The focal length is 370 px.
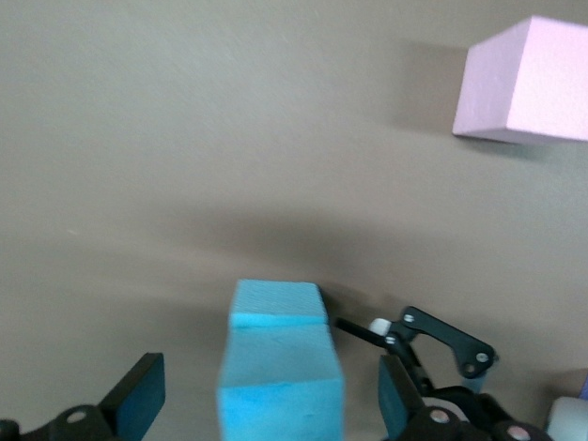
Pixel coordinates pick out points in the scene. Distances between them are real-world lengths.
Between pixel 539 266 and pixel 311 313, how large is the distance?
8.09 inches

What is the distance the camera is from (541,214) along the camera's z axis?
0.288 metres

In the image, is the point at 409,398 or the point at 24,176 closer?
the point at 409,398

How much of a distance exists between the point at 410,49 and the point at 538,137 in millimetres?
104

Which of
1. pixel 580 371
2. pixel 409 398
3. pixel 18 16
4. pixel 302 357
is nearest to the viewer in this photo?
pixel 409 398

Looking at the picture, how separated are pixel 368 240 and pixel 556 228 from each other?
0.510 feet

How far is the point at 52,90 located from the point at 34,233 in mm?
103

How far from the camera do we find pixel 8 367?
11.22 inches

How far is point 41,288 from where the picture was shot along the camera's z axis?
27.4cm

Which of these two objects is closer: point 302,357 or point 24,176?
point 302,357

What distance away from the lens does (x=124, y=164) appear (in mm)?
260

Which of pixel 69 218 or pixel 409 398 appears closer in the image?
pixel 409 398

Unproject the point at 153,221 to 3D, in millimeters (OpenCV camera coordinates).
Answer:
(-104, 1, 270)

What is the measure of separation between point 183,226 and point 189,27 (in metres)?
0.138

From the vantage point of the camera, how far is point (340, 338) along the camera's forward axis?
0.980ft

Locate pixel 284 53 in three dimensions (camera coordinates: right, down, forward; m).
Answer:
(-0.007, -0.116, 0.253)

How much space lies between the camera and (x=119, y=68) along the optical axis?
24.8 centimetres

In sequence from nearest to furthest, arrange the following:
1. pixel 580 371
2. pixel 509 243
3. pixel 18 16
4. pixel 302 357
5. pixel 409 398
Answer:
pixel 409 398, pixel 302 357, pixel 18 16, pixel 509 243, pixel 580 371

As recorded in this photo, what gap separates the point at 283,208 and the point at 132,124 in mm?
122

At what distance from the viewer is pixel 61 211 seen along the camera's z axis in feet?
0.865

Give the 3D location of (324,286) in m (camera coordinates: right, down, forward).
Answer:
(0.024, 0.053, 0.289)

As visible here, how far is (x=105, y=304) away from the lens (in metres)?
0.280

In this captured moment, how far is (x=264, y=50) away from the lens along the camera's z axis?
251mm
